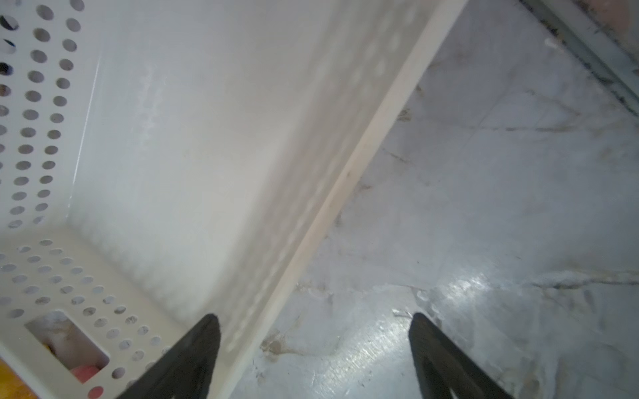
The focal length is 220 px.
Q1. fingertip offset to the white basket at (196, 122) in gripper frame? Reply in plain English.
A1. The white basket is 9.9 centimetres to the left, 5.7 centimetres up and 12.8 centimetres forward.

